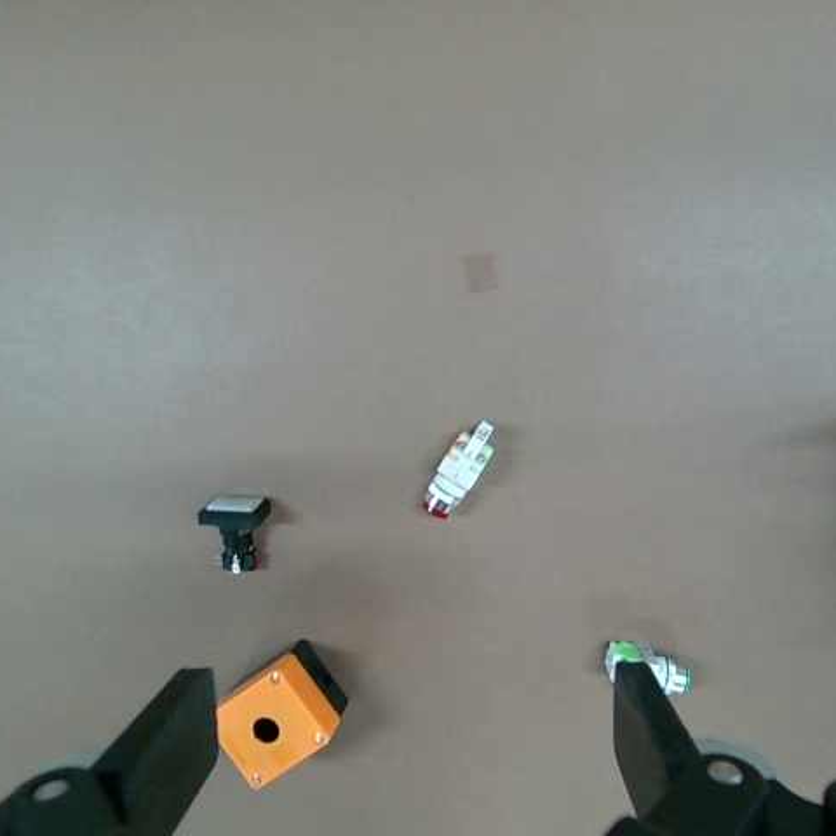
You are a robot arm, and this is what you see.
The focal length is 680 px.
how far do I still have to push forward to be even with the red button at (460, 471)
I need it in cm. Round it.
Along where the gripper points, the separation between its tips and the red button at (460, 471) is 37 cm.
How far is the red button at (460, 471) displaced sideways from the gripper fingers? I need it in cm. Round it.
The lateral move that lines the hand up with the red button at (460, 471) is 1 cm right.
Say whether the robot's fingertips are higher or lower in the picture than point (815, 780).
The robot's fingertips are higher in the picture.
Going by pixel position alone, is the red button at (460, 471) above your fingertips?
Yes.
